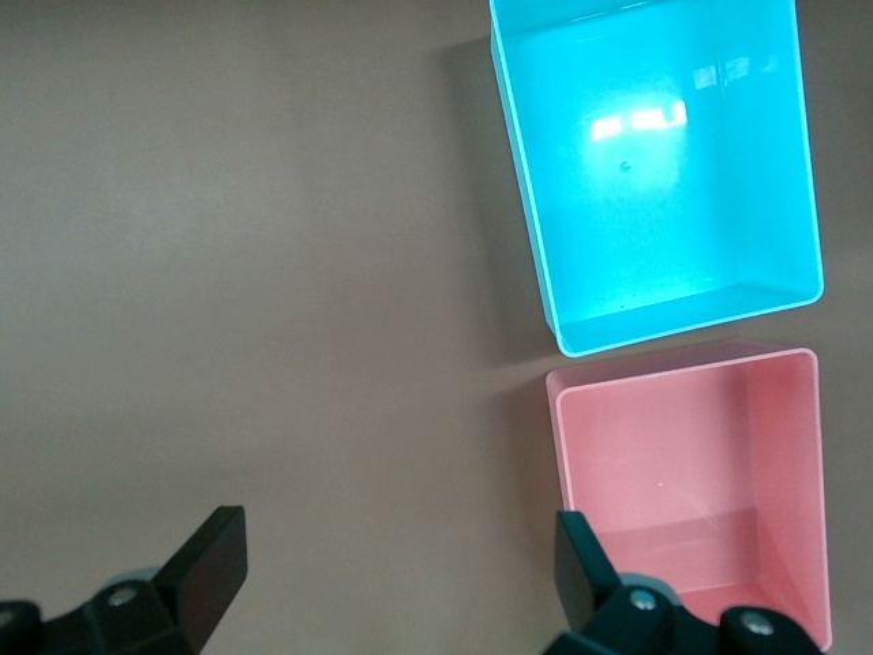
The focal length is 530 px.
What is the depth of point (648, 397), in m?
0.58
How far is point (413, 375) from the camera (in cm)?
57.9
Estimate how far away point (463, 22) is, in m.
0.52
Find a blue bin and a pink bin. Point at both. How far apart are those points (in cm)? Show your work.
Blue bin: pixel (656, 112), depth: about 53.4 cm
Pink bin: pixel (689, 446), depth: about 59.4 cm
Difference in the image plane: about 35.9 cm
Depth difference = 59.4 - 53.4 = 6.0 cm
Straight-line distance = sqrt(difference in the image plane^2 + depth difference^2) = sqrt(35.9^2 + 6.0^2) = 36.4 cm
